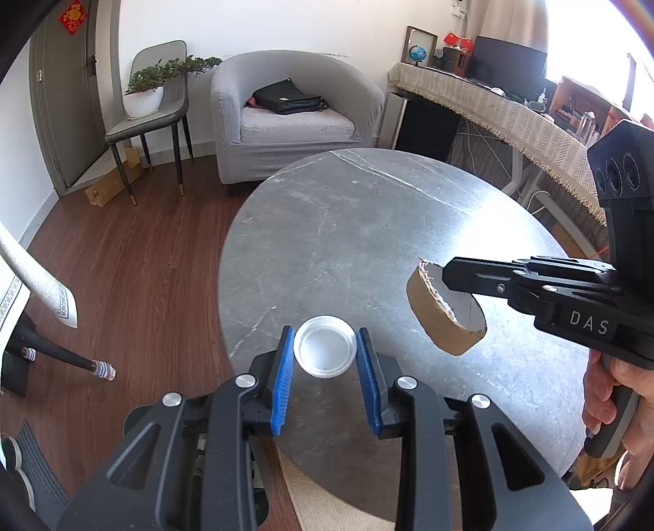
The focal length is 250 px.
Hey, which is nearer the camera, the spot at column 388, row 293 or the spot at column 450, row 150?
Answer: spot at column 388, row 293
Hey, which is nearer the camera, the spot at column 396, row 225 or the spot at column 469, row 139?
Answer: spot at column 396, row 225
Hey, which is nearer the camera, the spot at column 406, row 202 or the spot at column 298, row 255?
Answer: spot at column 298, row 255
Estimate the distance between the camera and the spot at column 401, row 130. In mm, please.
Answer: 1325
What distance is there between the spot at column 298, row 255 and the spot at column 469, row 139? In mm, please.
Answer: 1722
